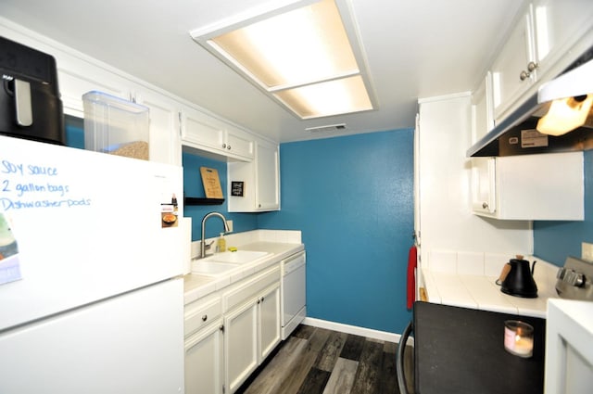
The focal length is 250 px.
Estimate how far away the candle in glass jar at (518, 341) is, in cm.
88.2
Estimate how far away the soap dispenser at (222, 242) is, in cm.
246.7
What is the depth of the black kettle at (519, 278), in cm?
134.4
